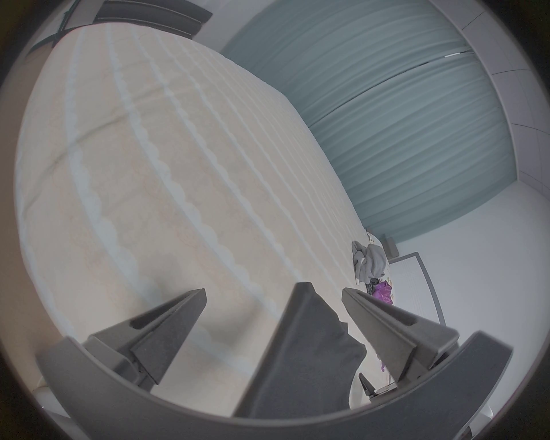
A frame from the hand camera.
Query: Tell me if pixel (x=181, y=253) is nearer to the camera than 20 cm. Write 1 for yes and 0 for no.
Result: 1
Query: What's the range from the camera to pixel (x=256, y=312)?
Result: It's roughly 15.3 cm from the lens.
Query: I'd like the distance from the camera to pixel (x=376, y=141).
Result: That's 117.0 cm.
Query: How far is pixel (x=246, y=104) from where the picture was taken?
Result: Its depth is about 34.8 cm.
